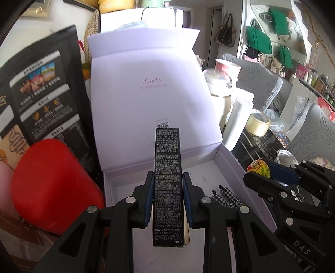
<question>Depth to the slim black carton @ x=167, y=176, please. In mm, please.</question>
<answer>The slim black carton @ x=167, y=176 sits about 111 millimeters away.</answer>
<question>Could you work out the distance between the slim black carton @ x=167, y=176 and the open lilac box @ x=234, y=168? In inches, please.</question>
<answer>About 6.4 inches apart.</answer>
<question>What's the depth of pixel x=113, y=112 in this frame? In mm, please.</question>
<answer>It's roughly 191 millimeters from the lens.</answer>
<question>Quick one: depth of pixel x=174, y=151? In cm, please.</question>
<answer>Somewhere near 12.6 centimeters.</answer>
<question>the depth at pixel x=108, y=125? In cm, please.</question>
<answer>Roughly 18.7 centimeters.</answer>
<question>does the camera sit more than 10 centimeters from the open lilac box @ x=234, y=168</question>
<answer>Yes</answer>
